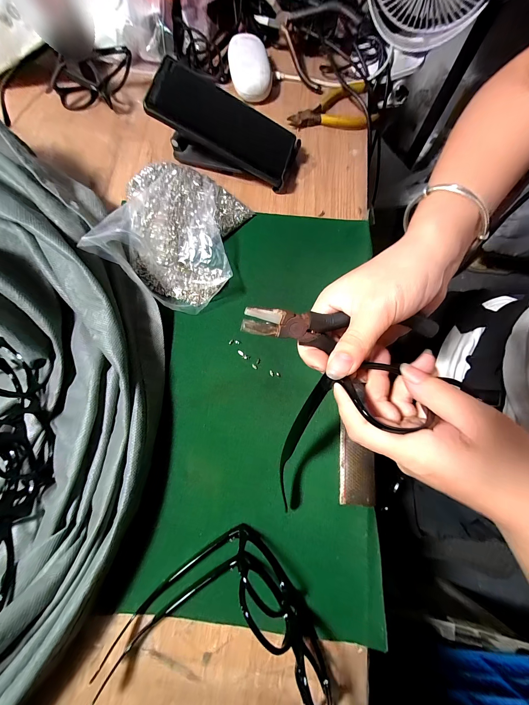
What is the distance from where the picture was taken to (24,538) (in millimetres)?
243

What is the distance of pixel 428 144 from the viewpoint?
1.110 metres

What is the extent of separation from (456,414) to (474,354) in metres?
0.195

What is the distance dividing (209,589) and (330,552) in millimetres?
111

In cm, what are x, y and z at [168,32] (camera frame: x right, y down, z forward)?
(-12.9, -42.7, 36.7)

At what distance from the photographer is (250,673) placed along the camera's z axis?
0.718 feet

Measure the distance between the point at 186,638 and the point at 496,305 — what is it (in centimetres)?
47.9

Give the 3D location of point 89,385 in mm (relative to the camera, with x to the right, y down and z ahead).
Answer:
(-162, 31, 249)

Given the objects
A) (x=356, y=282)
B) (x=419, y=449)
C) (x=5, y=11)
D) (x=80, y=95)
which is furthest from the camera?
(x=80, y=95)

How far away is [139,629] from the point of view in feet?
0.745

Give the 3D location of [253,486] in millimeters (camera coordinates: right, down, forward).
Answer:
(-11, 130, 257)

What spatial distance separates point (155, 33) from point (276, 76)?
17.0 centimetres

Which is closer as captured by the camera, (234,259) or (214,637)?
(214,637)

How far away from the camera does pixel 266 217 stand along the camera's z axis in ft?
1.096

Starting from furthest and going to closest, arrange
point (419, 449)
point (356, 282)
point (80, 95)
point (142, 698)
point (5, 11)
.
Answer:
point (80, 95) > point (5, 11) > point (142, 698) > point (356, 282) > point (419, 449)

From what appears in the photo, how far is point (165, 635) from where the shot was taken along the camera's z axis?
0.228 metres

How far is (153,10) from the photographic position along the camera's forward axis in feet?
1.183

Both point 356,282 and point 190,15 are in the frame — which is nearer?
point 356,282

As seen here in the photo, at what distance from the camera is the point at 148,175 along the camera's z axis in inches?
12.05

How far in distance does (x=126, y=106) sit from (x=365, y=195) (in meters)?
0.362

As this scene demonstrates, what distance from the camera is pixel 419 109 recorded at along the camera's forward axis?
1.035 meters

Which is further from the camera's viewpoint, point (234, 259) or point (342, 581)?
point (234, 259)

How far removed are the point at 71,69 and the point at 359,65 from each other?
40.1 centimetres
